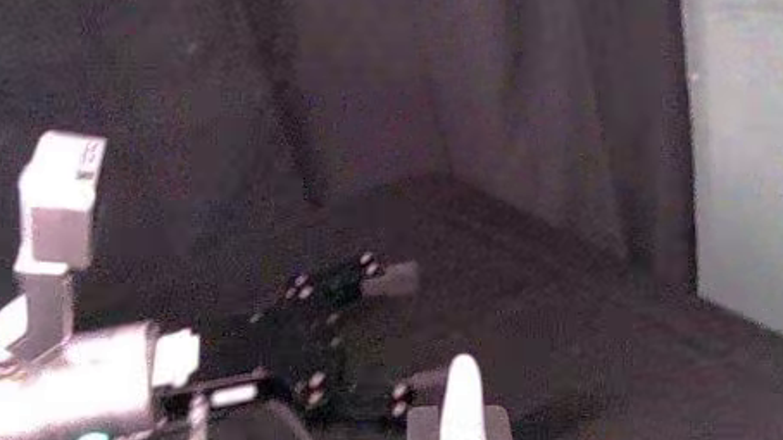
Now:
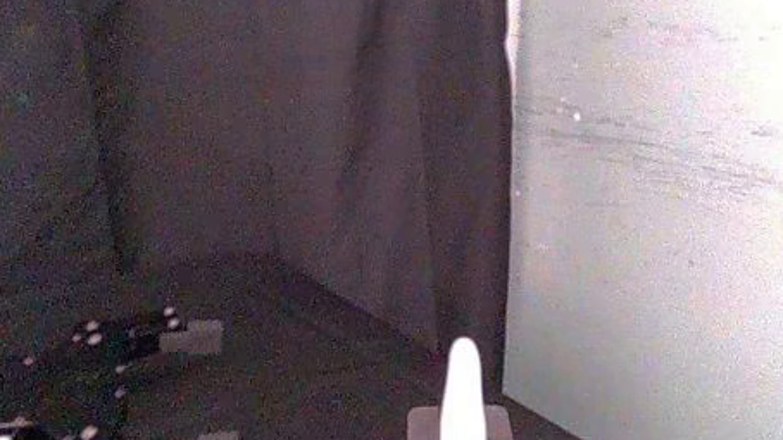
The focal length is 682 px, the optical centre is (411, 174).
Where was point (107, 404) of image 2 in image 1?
[327, 351]
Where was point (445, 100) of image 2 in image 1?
out of view
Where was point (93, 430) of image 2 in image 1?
[320, 377]
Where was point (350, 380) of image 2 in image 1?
[543, 293]
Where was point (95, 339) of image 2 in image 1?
[307, 291]
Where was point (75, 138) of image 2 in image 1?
[252, 90]
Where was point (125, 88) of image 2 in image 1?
[287, 35]
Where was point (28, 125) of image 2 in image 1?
[210, 85]
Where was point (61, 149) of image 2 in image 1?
[242, 102]
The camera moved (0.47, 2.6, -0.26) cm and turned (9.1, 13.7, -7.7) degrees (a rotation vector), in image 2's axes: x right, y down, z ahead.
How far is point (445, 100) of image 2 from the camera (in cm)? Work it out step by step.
Match in image 1: out of view, so can't triangulate
Depth ≈ 88.3 cm
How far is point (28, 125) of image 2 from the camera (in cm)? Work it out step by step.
Match in image 1: (210, 85)
Lens distortion: small
With the camera's turn undone = (210, 85) rotated by (-9.1, -13.7, 7.7) degrees = (28, 150)
Parallax in y = 150 - 125 = 25 px
Pixels from centre = 150 - 174 = -24 px
Depth = (focal length · move down - pixels from centre · move ahead) / parallax = (682 · 2.6 - (-24) · (-0.26)) / 25 = (1773.2 - 6.24) / 25 = 1766.96 / 25 = 70.7 cm
